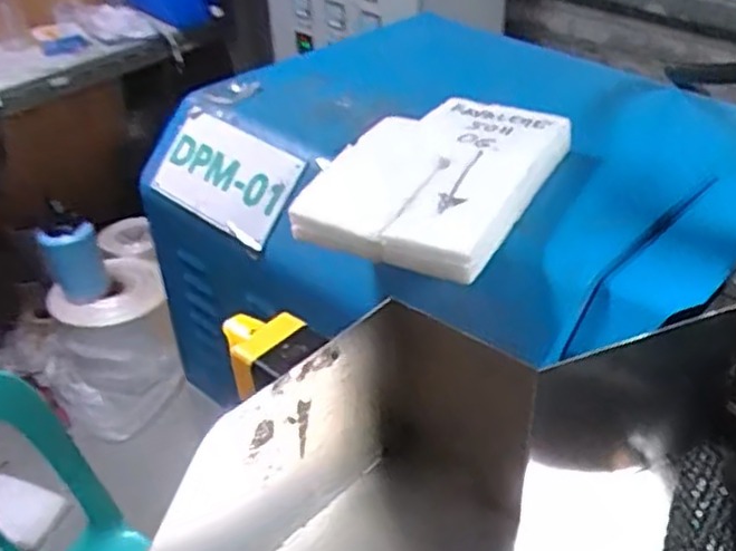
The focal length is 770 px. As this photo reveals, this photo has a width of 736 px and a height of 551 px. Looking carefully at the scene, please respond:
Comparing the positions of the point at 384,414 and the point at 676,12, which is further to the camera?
the point at 676,12

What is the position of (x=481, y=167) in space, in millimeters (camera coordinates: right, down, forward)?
(127, -119, 839)

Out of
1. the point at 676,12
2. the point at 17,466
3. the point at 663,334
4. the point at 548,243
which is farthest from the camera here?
the point at 17,466

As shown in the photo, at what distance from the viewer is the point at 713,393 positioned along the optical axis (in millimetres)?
851

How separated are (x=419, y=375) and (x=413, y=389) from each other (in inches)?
0.83

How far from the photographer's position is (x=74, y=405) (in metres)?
2.284

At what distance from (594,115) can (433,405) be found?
0.500 m

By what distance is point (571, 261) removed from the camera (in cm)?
77.1

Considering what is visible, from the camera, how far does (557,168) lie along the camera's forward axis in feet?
2.967

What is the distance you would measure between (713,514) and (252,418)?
0.438 meters

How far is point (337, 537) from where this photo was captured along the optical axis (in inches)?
32.67

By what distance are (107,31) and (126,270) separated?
0.737 metres

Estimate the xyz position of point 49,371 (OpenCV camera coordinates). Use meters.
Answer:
(-0.928, 0.285, 2.387)

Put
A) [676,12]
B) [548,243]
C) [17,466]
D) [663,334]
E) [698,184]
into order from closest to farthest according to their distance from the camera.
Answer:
[663,334] < [548,243] < [698,184] < [676,12] < [17,466]

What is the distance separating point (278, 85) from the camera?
109.3 centimetres

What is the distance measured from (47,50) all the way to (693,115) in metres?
2.112

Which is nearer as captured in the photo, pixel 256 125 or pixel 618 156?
pixel 618 156

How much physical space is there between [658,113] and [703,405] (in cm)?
42.7

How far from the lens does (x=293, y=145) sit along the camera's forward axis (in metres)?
1.062

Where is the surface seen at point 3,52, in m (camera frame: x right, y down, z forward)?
(-1.041, -0.644, 2.358)

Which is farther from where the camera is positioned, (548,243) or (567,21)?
(567,21)

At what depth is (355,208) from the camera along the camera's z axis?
2.531 ft

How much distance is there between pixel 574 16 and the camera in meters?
2.303
